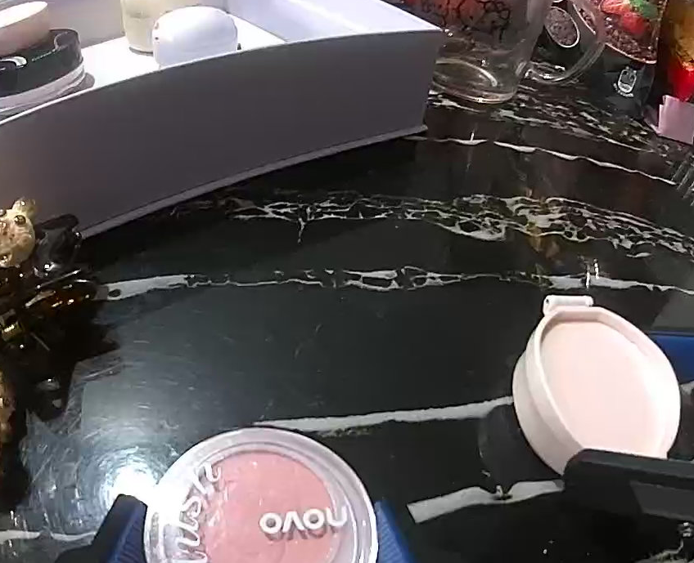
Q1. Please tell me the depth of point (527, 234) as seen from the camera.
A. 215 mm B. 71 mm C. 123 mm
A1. A. 215 mm

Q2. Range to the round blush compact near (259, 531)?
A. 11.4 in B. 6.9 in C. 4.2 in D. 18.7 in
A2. C. 4.2 in

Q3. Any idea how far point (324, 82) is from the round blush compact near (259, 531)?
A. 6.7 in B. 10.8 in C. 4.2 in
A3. A. 6.7 in

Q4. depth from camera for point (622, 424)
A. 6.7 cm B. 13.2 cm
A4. B. 13.2 cm

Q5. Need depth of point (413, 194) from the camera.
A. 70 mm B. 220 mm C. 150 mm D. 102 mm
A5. B. 220 mm

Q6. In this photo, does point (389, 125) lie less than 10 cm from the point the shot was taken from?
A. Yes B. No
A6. B. No

